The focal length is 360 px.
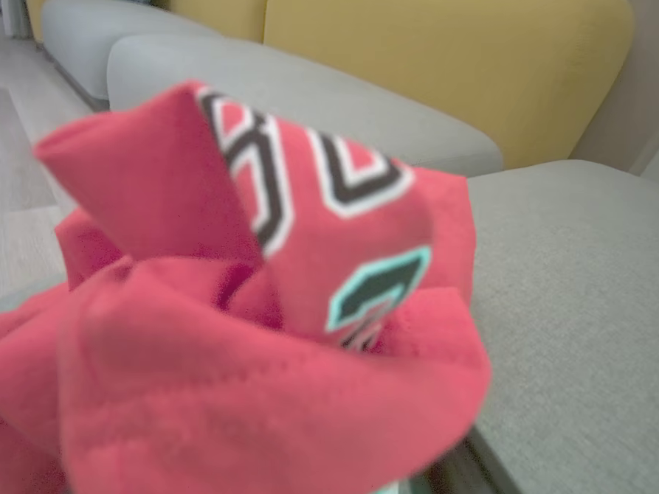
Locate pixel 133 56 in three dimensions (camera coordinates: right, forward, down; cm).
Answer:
(-59.5, 106.3, -58.3)

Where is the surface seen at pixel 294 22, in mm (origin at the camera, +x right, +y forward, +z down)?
(-135, 1386, -850)

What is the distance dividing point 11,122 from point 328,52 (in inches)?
50.13

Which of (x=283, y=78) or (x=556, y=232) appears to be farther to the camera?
(x=283, y=78)

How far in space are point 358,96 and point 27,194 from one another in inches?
37.08

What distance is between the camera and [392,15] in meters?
1.060

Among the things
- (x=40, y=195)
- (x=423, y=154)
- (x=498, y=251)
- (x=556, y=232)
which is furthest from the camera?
(x=40, y=195)

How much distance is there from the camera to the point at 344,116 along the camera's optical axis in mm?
737

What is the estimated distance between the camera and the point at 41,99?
156.8cm

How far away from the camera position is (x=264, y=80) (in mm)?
867

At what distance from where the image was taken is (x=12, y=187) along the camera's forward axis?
960mm

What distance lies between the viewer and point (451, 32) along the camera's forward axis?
94.9cm

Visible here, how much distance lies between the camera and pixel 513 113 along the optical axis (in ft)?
2.873

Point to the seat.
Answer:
(618, 298)

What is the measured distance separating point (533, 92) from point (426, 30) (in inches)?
13.04

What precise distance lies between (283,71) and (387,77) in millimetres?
325

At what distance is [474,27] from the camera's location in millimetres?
905

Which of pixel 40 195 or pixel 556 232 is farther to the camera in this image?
pixel 40 195

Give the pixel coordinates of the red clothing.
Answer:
[263,319]
